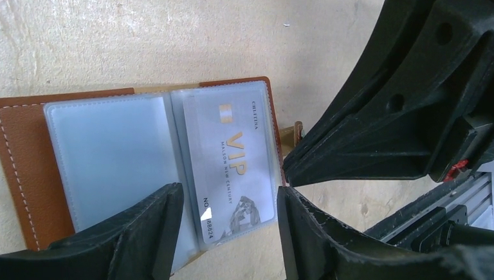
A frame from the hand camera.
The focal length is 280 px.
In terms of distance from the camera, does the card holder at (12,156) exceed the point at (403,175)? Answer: No.
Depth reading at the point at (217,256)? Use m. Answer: Around 0.183 m.
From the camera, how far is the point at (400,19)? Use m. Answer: Around 0.122 m.
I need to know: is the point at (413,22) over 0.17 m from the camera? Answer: No.
